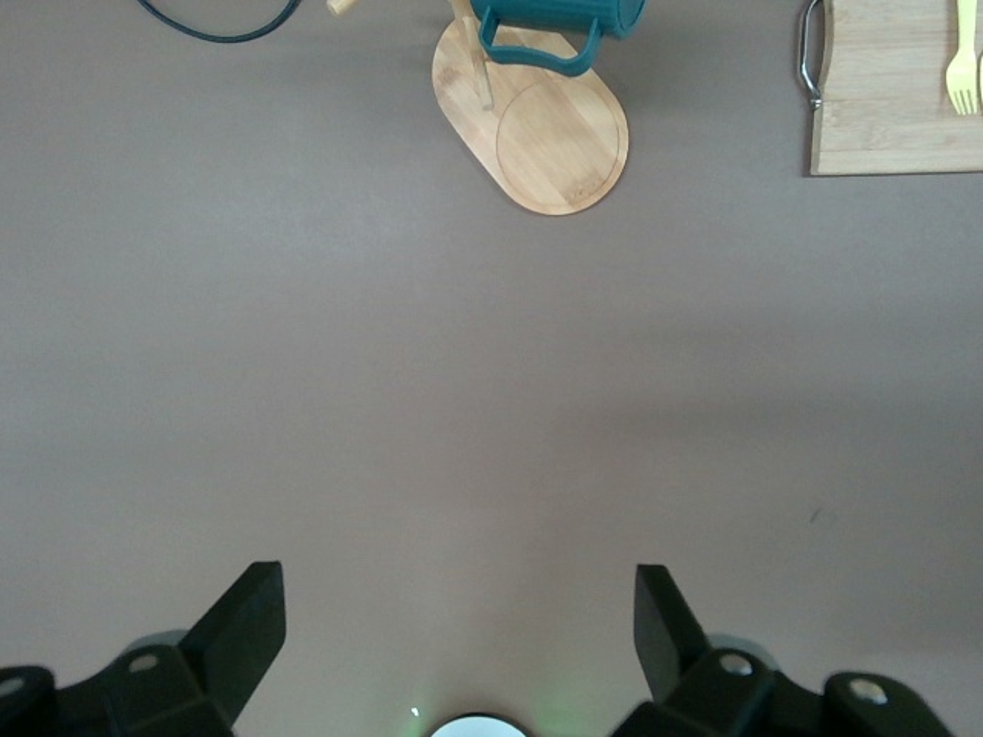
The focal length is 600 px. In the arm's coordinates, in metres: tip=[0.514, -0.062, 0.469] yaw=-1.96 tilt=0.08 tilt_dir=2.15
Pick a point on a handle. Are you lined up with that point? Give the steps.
Handle: pixel (507, 54)
Where the gripper would land: (506, 366)
Error right in the image: about 0.011 m
Error up in the image: about 0.227 m
Image right, in the arm's axes = (cos(yaw), sin(yaw)) = (cos(-1.96), sin(-1.96)) = (-0.379, -0.925)
Image up, in the arm's axes = (-sin(yaw), cos(yaw)) = (0.925, -0.379)
Move = error right * image right + error up * image up = 0.011 * (-0.379, -0.925) + 0.227 * (0.925, -0.379) = (0.206, -0.096) m
Target = tip + move = (0.514, -0.062) + (0.206, -0.096) = (0.720, -0.158) m
Length of the move = sqrt(0.206^2 + (-0.096)^2) = 0.227 m
Lined up (within 0.02 m)? 0.227 >= 0.02, so no
